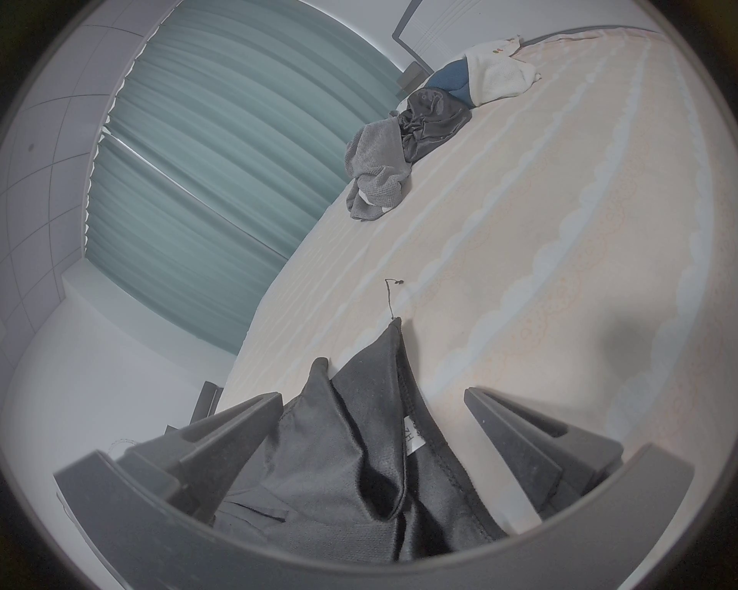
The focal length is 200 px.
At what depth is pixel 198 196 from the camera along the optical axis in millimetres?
1165

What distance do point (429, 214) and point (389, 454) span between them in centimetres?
21.7

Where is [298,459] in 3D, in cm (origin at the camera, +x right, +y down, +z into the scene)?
(-6.2, 14.6, 14.1)

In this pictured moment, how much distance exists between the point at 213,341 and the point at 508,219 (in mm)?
2797

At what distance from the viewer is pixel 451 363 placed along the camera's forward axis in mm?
107

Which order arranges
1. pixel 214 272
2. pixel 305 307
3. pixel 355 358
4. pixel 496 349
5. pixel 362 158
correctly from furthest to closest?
pixel 214 272, pixel 305 307, pixel 362 158, pixel 355 358, pixel 496 349

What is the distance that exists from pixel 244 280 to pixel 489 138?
6.412 ft

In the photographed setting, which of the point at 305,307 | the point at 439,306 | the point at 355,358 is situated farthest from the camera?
the point at 305,307

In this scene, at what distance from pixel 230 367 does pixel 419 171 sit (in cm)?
274.0

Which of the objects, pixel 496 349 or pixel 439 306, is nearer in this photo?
pixel 496 349

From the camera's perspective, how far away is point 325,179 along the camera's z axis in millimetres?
1319

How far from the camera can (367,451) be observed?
0.102 m

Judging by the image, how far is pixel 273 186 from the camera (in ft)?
4.188

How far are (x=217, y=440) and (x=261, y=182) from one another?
1656 millimetres

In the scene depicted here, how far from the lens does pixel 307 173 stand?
4.163ft

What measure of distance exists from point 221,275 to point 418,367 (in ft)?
6.623

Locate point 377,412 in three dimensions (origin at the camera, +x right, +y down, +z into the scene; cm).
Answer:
(0.5, 7.3, 11.5)

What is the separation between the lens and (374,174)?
0.294 metres

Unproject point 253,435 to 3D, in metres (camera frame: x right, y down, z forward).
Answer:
(-0.046, 0.056, 0.063)

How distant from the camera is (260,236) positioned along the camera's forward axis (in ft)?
4.800

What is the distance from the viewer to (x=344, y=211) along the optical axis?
2.028 ft

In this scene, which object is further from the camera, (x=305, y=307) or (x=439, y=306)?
(x=305, y=307)

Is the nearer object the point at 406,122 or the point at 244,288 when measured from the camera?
the point at 406,122
